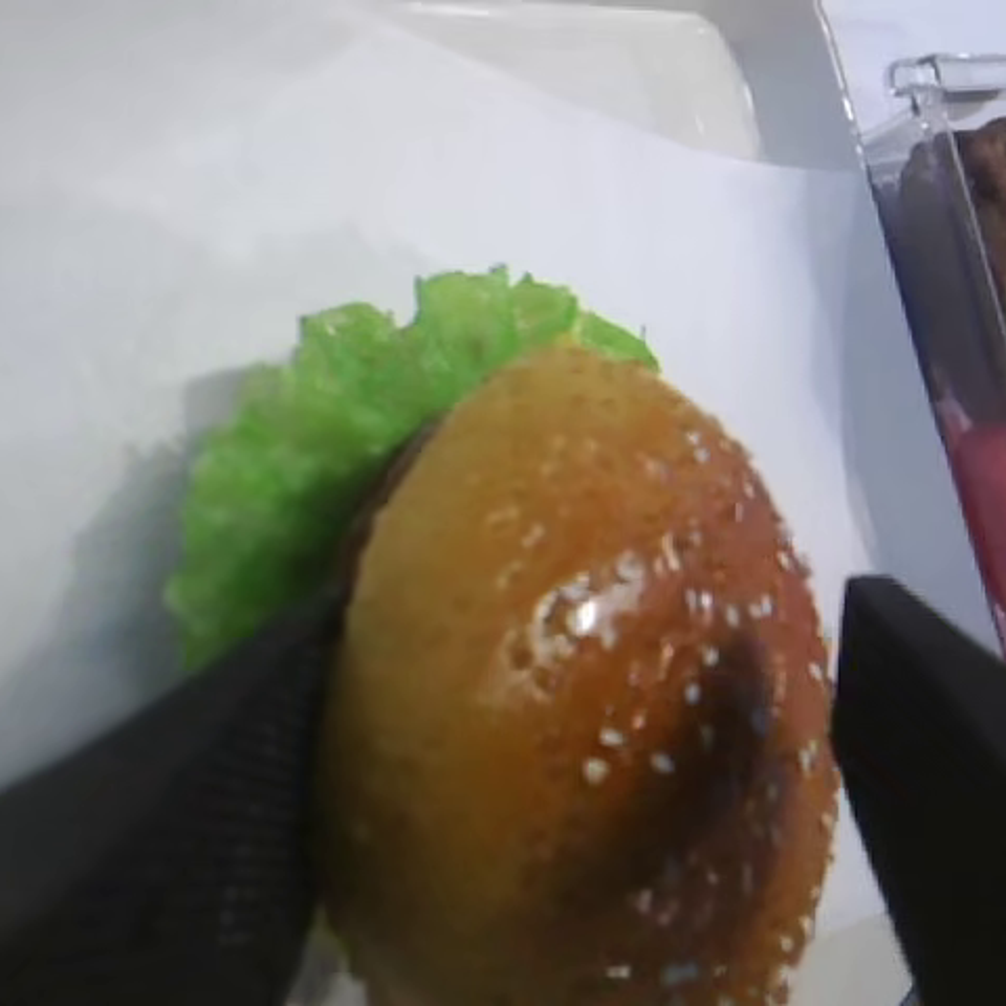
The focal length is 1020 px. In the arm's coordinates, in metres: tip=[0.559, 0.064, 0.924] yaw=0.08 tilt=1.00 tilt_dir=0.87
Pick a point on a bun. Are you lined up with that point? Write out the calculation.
Bun: pixel (589, 715)
Going straight down, the gripper lands at: (600, 691)
Offset right in the picture ≈ -0.019 m
Offset up in the picture ≈ -0.003 m
Picture right, in the arm's axes = (cos(yaw), sin(yaw)) = (cos(0.08), sin(0.08)) = (0.997, 0.080)
Picture up, in the arm's axes = (-sin(yaw), cos(yaw)) = (-0.080, 0.997)
Move = offset right · picture right + offset up · picture up = -0.019 · (0.997, 0.080) + (-0.003) · (-0.080, 0.997) = (-0.019, -0.005) m
Goal = tip + move = (0.559, 0.064) + (-0.019, -0.005) = (0.540, 0.059) m
Length of the move = √((-0.019)² + (-0.005)²) = 0.01965 m
Lined up (within 0.02 m)? 0.01965 < 0.02, so yes
